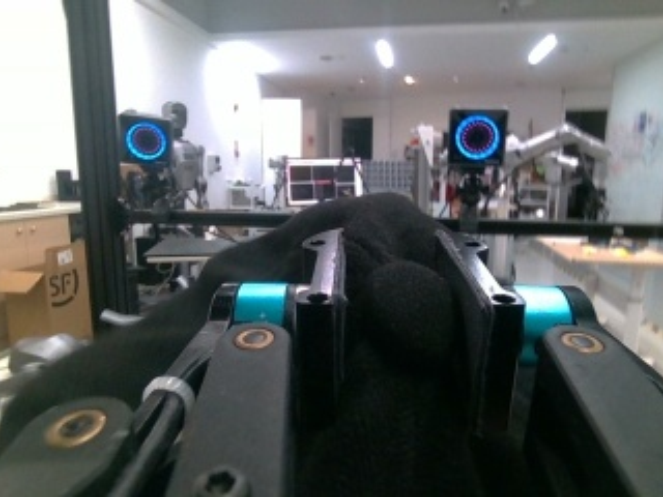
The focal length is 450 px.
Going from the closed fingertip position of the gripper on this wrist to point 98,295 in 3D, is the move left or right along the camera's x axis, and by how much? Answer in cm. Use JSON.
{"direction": "left", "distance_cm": 85.7}

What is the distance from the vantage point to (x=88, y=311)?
2824mm

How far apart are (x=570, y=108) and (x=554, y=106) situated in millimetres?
230

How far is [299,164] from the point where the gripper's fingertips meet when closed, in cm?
299.2

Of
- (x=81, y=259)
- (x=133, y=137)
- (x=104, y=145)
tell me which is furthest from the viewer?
(x=81, y=259)

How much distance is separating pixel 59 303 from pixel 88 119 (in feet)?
5.018

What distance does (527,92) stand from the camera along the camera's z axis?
586.7 cm

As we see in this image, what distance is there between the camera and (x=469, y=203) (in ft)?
3.527

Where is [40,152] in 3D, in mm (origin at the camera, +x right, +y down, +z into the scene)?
(-2140, -710, 3370)

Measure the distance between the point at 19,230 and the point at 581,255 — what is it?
3.389m

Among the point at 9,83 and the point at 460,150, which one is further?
the point at 9,83

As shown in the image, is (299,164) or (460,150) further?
(299,164)

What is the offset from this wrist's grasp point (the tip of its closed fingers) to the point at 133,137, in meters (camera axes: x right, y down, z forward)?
(-0.507, -0.285, 1.026)

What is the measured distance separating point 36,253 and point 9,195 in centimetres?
59.2

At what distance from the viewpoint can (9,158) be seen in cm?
313.8

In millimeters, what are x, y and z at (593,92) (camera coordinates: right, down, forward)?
(3489, -2083, 5816)

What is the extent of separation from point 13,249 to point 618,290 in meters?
3.725

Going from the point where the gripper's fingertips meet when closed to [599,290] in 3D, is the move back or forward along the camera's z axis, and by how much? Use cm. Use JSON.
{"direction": "forward", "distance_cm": 311.4}

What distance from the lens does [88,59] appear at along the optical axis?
4.921 ft

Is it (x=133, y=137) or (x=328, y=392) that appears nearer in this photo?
(x=328, y=392)

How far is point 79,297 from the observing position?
9.106 ft

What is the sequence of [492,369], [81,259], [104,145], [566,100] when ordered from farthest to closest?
[566,100] → [81,259] → [104,145] → [492,369]

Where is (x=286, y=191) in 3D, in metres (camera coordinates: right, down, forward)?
(-0.296, -0.383, 3.042)

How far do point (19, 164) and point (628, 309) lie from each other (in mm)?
4163

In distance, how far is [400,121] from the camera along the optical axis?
591.4 centimetres

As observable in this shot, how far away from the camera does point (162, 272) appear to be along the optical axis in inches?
158.60

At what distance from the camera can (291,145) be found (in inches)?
228.01
